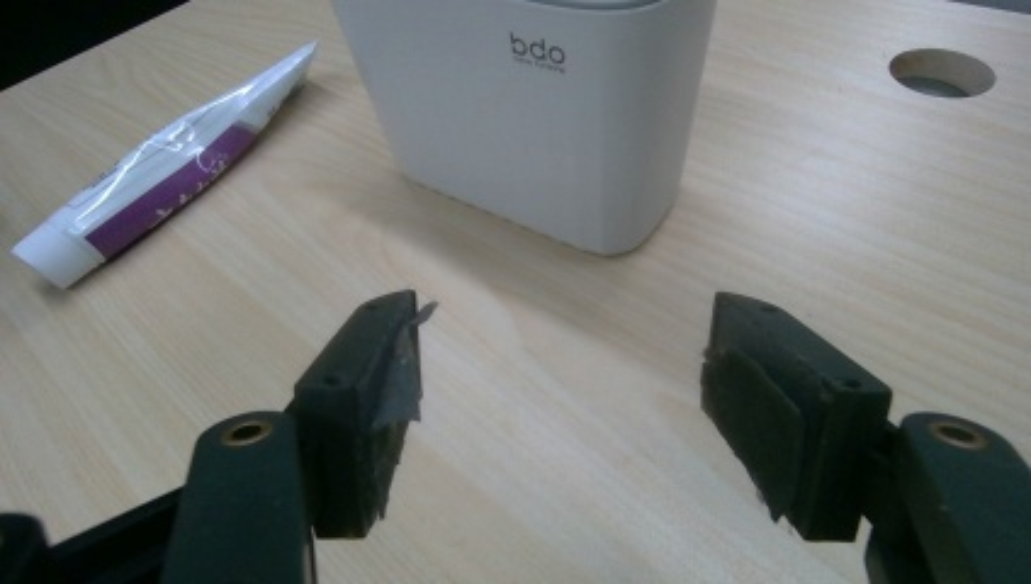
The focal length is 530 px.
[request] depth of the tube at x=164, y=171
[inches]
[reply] approximately 10.9 inches
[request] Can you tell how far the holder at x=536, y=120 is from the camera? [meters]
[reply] approximately 0.195 meters
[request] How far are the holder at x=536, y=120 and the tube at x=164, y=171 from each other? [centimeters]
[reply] approximately 20.8 centimeters
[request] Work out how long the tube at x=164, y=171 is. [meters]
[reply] approximately 0.187 meters
